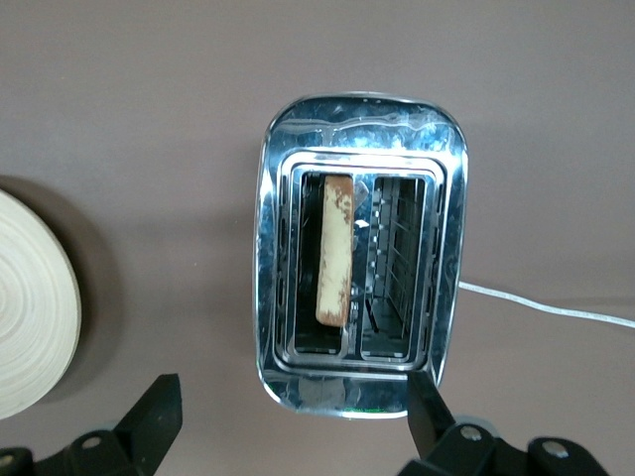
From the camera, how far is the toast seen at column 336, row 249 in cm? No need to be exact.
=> 26 cm
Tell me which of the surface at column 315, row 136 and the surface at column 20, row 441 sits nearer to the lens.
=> the surface at column 315, row 136
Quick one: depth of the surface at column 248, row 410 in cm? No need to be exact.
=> 50 cm
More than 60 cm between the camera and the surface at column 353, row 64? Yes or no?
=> no
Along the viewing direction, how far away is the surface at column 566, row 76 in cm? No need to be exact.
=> 43 cm
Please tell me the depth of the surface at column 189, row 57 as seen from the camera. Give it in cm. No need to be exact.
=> 43 cm
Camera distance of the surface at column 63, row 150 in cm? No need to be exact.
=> 45 cm
